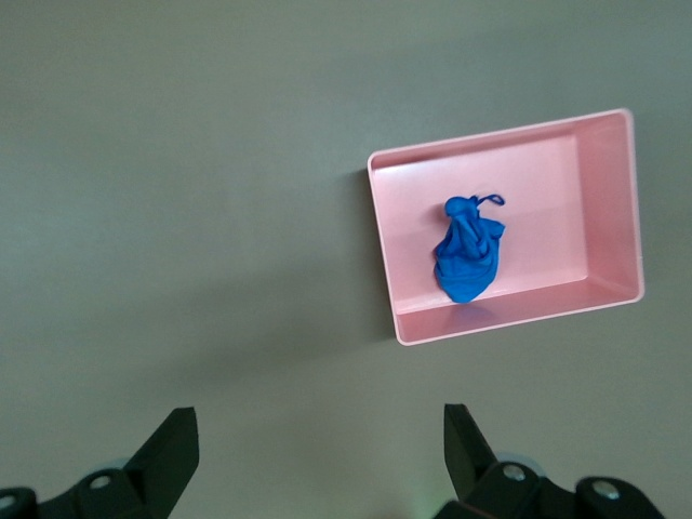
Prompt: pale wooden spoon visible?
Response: no

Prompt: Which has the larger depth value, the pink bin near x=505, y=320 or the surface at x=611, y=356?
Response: the surface at x=611, y=356

